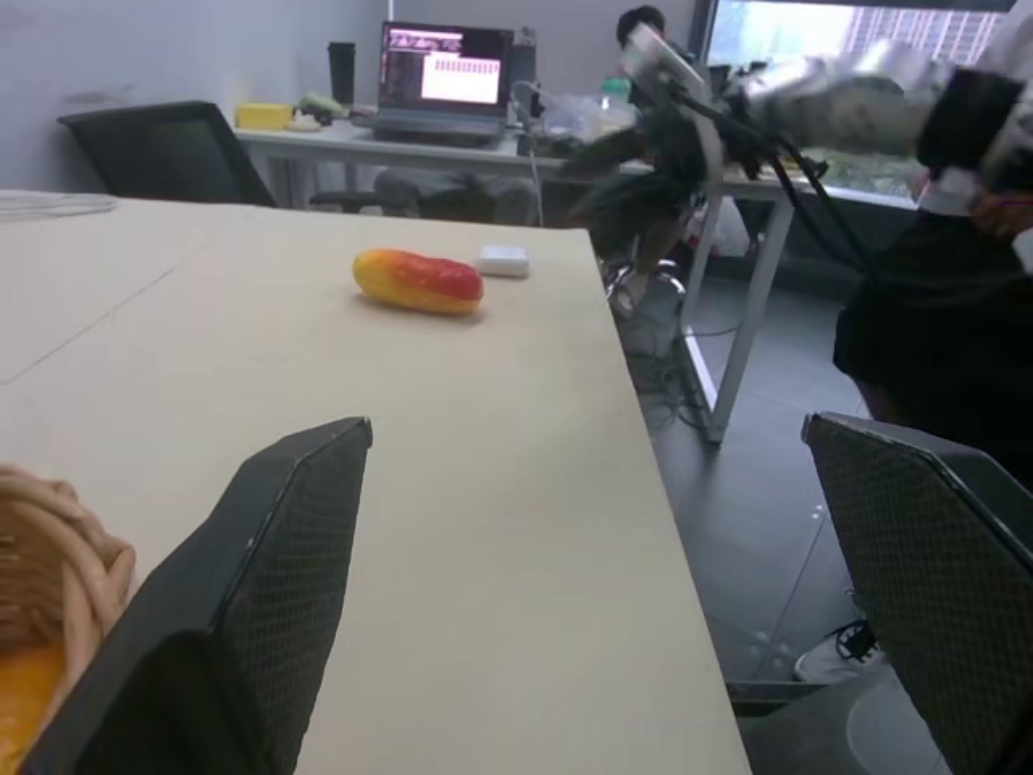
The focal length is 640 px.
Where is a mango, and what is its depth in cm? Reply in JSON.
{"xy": [399, 278], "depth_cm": 53.2}
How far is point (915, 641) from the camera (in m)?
0.074
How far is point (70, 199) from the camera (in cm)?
77.6
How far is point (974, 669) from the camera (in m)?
0.066
